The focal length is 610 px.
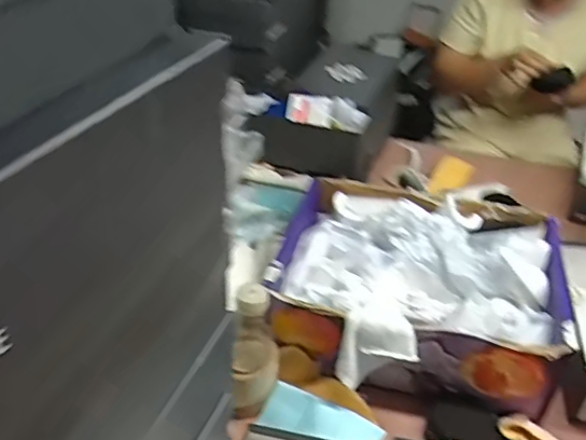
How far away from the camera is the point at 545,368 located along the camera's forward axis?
2.506 ft

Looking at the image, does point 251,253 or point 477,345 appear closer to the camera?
point 477,345

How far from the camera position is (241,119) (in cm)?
106.2

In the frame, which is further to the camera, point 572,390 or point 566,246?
point 566,246

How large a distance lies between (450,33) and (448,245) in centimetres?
76.5

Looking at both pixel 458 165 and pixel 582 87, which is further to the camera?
pixel 582 87

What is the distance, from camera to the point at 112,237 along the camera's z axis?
1.512 feet

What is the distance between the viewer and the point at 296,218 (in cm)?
104.9

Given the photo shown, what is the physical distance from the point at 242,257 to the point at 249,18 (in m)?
0.48

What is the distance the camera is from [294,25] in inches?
56.58

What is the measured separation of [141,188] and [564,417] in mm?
649

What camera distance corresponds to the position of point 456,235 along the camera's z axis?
3.112ft

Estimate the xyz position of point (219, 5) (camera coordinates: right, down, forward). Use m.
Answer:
(-0.136, -0.395, 1.128)

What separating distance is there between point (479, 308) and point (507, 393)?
0.12 meters

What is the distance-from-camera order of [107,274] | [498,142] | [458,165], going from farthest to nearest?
[498,142]
[458,165]
[107,274]

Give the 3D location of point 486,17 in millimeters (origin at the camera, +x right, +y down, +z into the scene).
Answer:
(462, -483, 1440)

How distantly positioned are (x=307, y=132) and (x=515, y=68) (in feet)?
1.73

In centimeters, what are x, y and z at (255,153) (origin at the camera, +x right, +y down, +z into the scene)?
(-6.2, -11.2, 102.8)

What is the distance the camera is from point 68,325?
1.563ft

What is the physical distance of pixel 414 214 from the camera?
3.156 ft

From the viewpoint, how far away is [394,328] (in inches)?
30.06

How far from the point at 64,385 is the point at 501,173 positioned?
104.7cm

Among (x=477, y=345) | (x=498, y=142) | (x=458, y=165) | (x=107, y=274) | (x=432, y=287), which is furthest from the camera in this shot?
(x=498, y=142)
